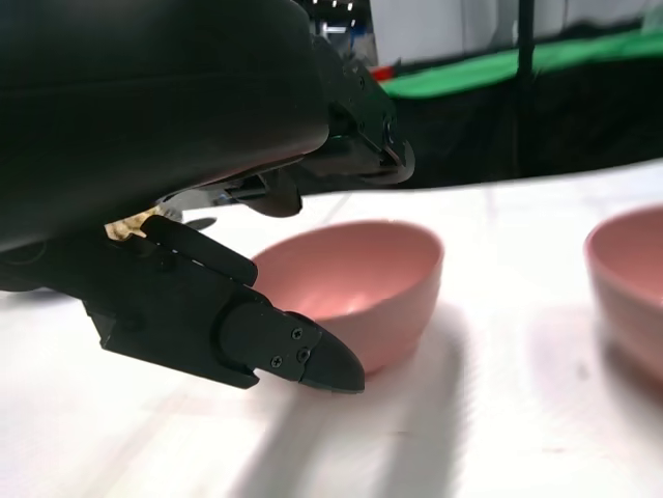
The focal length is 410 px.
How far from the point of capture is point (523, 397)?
0.623 ft

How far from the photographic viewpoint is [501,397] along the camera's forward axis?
19.2cm

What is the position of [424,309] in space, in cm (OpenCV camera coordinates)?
(4.3, 3.0, 20.2)

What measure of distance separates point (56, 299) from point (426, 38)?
7.787ft

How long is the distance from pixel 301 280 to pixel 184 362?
0.621 ft

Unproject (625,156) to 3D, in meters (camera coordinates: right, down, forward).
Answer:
(0.523, -0.169, 0.738)

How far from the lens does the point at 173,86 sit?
65mm

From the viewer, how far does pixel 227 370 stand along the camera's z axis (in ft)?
0.332

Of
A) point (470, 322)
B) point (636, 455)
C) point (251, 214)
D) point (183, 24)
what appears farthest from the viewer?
point (251, 214)

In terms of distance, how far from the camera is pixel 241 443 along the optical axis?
0.650 ft

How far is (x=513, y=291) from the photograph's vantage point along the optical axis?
27.5 centimetres

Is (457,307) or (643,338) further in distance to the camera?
(457,307)

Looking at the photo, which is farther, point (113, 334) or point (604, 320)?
point (604, 320)

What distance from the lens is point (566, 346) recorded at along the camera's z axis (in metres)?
0.216

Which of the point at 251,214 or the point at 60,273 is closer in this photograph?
the point at 60,273

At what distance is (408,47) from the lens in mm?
2479

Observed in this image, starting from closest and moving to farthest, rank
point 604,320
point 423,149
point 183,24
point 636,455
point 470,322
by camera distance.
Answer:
point 183,24
point 636,455
point 604,320
point 470,322
point 423,149

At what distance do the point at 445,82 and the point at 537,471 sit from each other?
809 mm

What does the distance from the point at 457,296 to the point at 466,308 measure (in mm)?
18

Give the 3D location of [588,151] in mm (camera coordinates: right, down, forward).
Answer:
(467, -180, 755)

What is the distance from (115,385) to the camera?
0.265 m

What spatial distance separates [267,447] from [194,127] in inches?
6.67

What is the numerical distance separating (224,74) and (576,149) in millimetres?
847
